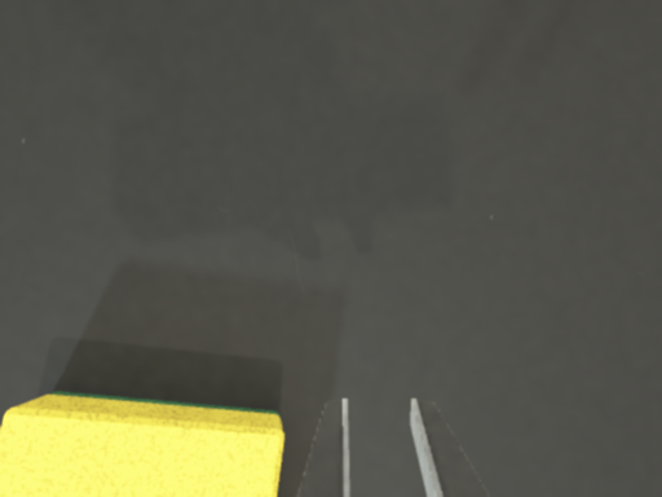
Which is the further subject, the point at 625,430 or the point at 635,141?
the point at 635,141

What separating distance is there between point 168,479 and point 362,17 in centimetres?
24.2

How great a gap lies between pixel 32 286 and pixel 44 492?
0.278ft

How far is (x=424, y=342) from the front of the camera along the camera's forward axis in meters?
0.21

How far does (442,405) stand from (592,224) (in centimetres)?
13.6

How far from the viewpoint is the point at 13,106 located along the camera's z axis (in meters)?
0.19

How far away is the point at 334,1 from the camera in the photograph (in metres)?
0.23

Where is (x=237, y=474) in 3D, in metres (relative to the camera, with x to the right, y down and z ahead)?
(-0.035, 0.084, 0.152)

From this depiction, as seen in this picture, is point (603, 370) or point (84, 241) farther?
point (603, 370)

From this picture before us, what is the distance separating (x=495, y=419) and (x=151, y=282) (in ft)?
0.60

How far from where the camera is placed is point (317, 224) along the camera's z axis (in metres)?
0.21

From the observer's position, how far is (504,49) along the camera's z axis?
0.24m

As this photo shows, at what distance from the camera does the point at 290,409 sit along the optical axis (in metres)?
0.19

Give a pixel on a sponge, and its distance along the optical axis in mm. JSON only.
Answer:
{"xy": [137, 448], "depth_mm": 148}

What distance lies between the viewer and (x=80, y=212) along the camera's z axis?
0.19 meters

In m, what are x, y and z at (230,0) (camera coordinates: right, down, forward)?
(-0.053, -0.132, 0.219)

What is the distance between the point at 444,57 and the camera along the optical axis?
236 mm

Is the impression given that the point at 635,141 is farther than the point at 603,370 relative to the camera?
Yes
